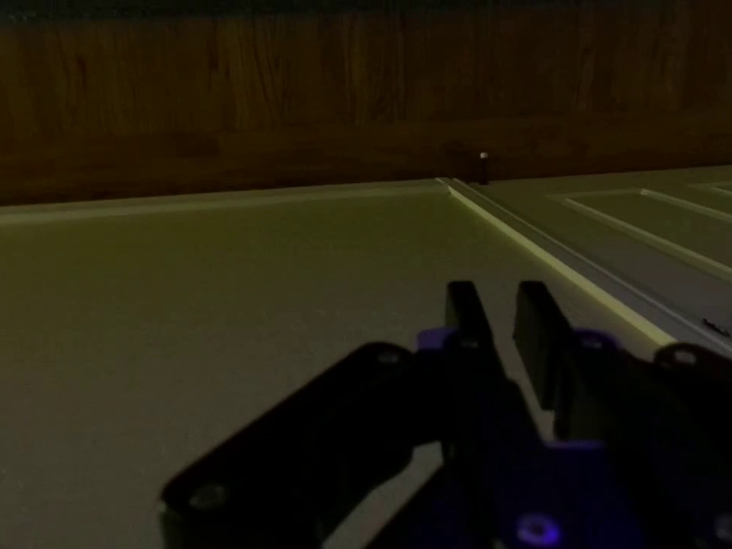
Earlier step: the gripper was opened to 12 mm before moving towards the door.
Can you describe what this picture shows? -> A dark gripper is in front of a plain wall and a panelled door, with a brown wood-look floor along the top of the dim, sideways or upside-down view.
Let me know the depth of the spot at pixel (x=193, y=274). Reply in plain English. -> The range from the camera to the spot at pixel (x=193, y=274) is 81.8 centimeters.
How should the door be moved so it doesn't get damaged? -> Slowly, without slamming it
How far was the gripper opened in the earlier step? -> The gripper was opened to 12 mm.
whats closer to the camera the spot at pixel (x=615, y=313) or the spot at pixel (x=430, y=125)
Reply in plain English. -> The nearer to the camera, of the spot at pixel (x=615, y=313) and the spot at pixel (x=430, y=125), is the spot at pixel (x=615, y=313).
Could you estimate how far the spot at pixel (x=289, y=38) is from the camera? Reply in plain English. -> From the viewpoint of this photo, the spot at pixel (x=289, y=38) is 126.2 centimeters away.
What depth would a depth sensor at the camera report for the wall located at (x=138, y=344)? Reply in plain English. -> From the viewpoint of this photo, the wall located at (x=138, y=344) is 60.9 centimeters away.
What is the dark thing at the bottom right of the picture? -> A robot gripper
